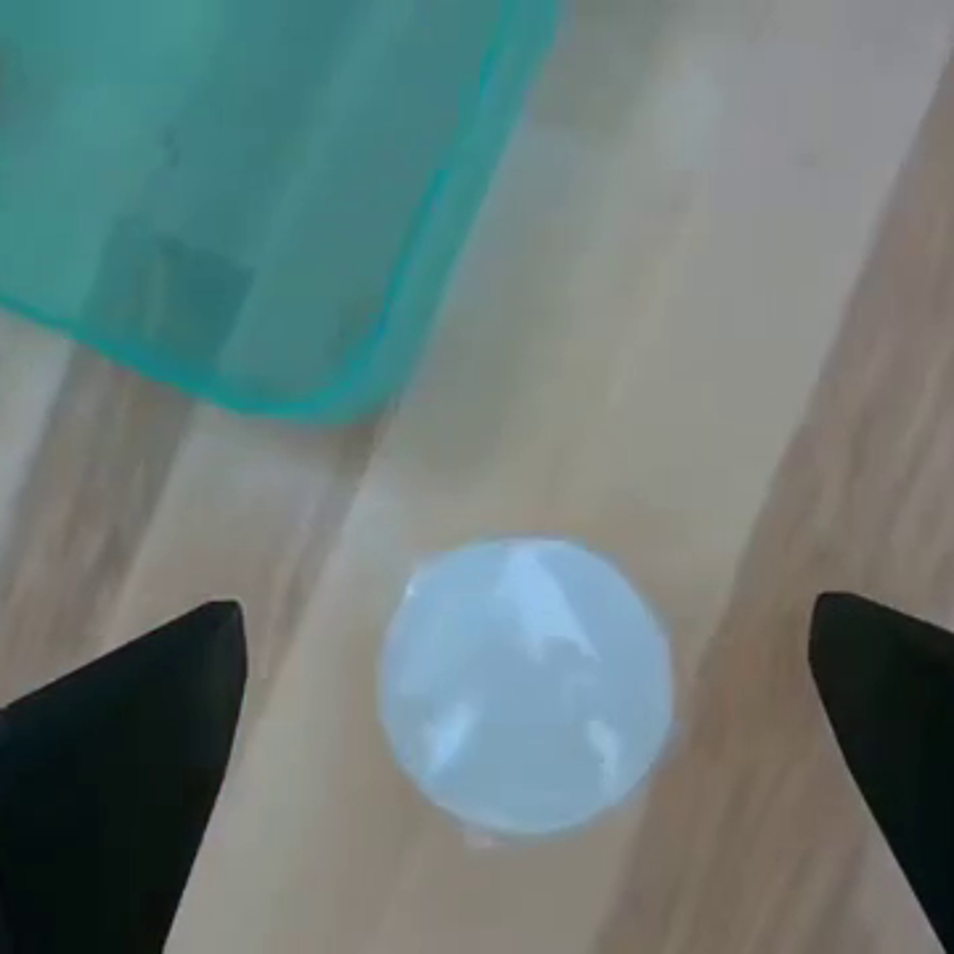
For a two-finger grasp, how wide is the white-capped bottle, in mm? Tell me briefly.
That'd be about 45 millimeters.
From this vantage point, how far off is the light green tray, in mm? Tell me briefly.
215 millimeters, roughly.
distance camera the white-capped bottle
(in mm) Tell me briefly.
134 millimeters or so.
